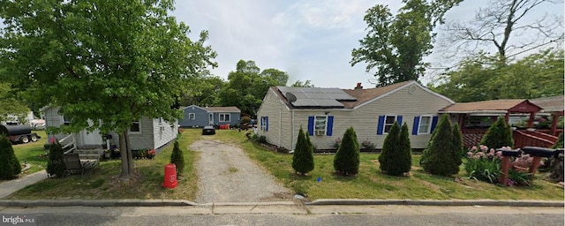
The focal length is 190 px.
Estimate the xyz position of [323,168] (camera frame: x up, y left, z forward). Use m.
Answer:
(-2.27, -1.69, 7.82)

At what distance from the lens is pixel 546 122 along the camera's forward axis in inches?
531

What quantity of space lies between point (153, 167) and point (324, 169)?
7.01 meters

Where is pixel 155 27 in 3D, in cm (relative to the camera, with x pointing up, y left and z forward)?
(244, 362, 544)

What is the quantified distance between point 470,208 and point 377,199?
7.63ft

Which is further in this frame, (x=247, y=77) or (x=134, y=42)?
(x=247, y=77)

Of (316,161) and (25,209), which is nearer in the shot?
(25,209)

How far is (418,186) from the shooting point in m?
5.96

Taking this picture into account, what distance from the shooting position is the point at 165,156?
9.88 metres

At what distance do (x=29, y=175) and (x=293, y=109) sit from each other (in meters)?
10.8

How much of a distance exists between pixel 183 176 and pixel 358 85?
16.4m

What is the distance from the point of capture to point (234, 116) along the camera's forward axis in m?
30.8

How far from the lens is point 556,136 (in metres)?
10.2

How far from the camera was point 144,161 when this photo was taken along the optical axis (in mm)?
8727

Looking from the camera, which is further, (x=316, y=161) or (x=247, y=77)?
(x=247, y=77)

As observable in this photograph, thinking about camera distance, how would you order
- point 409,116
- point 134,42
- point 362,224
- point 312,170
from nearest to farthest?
point 362,224 → point 134,42 → point 312,170 → point 409,116

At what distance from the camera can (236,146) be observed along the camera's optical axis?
13.4 m

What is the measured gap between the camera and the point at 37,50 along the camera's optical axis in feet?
15.2

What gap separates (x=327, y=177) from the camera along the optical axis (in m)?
6.77

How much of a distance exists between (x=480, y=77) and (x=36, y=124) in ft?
182

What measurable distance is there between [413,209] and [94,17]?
9566 mm

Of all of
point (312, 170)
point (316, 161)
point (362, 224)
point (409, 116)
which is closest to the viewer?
point (362, 224)

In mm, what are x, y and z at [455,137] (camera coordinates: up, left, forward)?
(-877, -6268, 6867)
